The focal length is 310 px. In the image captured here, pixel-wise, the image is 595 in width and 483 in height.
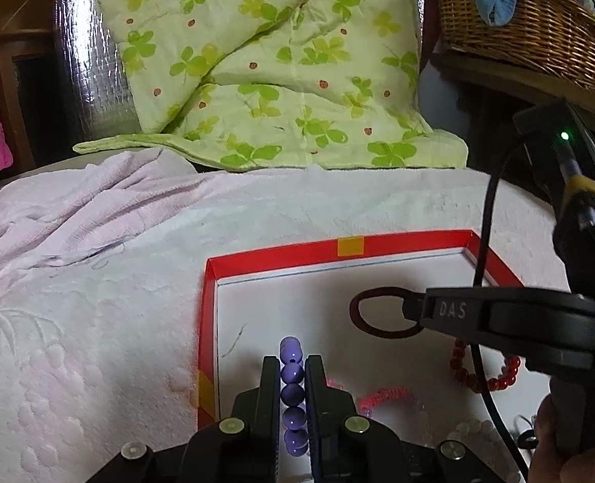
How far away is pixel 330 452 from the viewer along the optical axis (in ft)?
0.209

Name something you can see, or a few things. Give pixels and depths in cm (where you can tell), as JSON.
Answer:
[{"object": "purple bead bracelet", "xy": [291, 396]}, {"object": "green quilt", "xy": [267, 52], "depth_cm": 64.1}, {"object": "white bead bracelet", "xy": [474, 432]}, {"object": "dark maroon hair tie", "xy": [364, 299]}, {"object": "pale pink blanket", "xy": [33, 368], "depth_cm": 18.6}, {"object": "pink coiled band", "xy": [387, 397]}]

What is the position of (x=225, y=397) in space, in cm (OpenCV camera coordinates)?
(-4.6, 9.9, 17.9)

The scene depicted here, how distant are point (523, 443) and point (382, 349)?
127 mm

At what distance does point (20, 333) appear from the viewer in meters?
0.222

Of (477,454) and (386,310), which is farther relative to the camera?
(386,310)

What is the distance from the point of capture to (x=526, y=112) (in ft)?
0.320

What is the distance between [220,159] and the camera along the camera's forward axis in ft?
1.753

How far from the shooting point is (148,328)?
0.230 m

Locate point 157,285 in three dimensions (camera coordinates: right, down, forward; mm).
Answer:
(-136, 40, 282)

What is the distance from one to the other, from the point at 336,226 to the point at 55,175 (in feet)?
1.540

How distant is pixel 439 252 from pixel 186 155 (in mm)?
441

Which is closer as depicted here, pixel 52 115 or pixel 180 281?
pixel 180 281

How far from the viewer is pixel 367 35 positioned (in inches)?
26.43

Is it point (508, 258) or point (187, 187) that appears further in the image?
point (187, 187)

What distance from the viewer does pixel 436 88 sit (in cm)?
83.5

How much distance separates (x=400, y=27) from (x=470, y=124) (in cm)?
43.4

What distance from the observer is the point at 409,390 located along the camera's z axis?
17.6 cm
